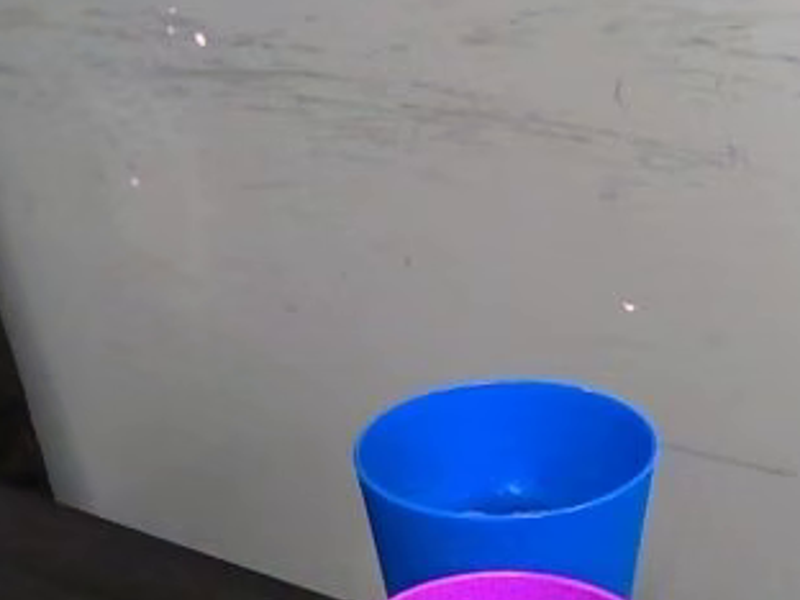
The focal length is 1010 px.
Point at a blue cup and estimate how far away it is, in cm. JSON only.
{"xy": [506, 478], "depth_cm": 23.6}
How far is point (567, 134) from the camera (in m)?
0.59
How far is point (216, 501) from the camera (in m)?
0.90
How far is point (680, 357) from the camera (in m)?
0.61
